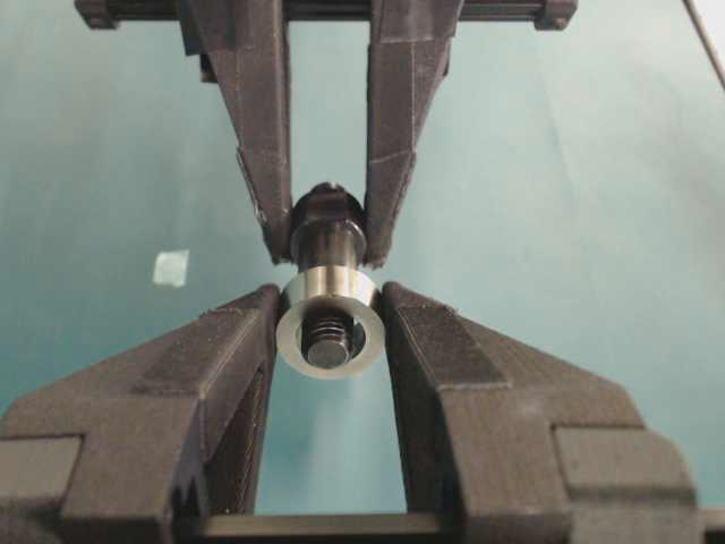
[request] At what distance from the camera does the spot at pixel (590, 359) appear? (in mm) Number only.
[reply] 285
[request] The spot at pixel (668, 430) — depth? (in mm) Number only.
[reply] 274
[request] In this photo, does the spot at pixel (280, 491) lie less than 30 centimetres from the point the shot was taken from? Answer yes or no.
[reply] yes
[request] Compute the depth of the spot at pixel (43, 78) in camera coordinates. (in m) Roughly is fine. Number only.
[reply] 0.30
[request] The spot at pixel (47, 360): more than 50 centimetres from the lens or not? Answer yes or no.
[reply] no
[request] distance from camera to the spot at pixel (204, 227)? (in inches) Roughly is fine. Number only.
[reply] 11
